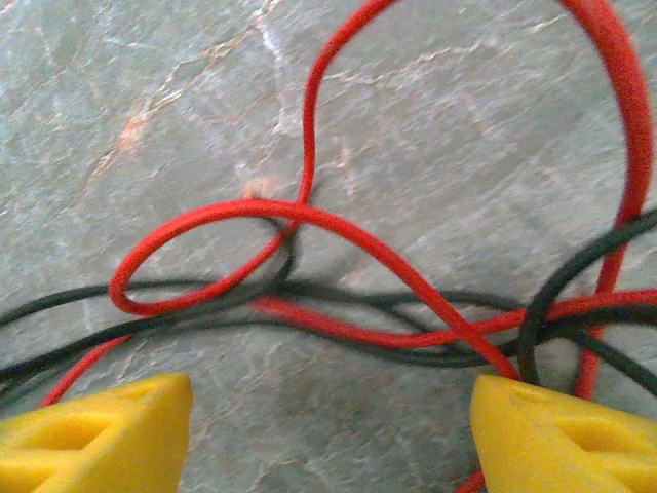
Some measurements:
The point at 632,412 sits 8.7 centimetres from the camera.
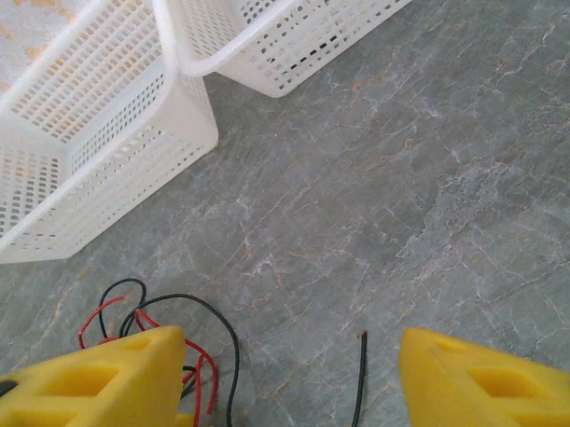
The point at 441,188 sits 26.2 centimetres from the camera.
